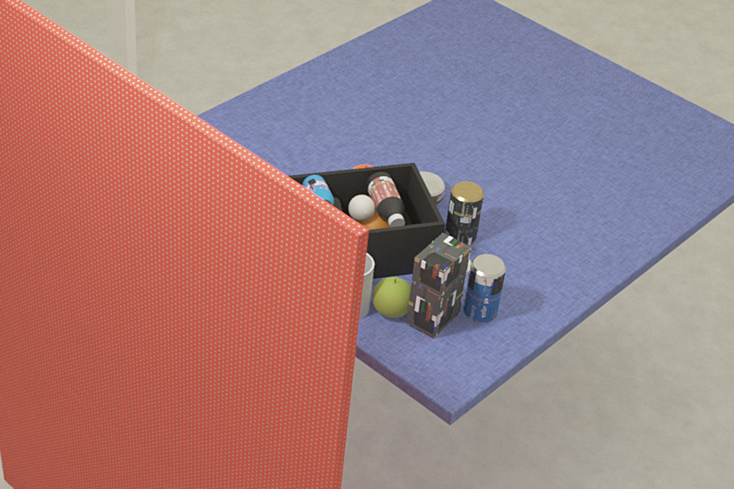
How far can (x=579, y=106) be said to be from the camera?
3177 mm

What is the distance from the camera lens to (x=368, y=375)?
3.538 meters

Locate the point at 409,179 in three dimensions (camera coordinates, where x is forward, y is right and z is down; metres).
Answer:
(2.764, 0.086, -0.133)

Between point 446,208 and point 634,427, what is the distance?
0.986 m

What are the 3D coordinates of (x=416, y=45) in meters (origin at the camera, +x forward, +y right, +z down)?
(3.325, 0.121, -0.488)

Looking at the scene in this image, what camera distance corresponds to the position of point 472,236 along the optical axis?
8.969ft

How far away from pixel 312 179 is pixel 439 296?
382mm

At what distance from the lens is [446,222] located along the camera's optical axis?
2.749 metres

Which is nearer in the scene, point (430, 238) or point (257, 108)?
point (430, 238)

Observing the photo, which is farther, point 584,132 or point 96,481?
point 584,132

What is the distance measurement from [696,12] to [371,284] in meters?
3.058

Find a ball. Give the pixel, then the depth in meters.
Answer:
(362,208), 2.637 meters

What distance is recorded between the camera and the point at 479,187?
270.1 centimetres

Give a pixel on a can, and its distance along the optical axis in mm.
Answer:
(484, 288), 2518 mm

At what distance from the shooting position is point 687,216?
9.470 ft

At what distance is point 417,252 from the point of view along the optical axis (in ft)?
8.646

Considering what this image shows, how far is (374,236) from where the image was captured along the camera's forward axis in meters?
2.577

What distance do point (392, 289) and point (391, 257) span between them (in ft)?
0.382

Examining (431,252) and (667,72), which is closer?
(431,252)
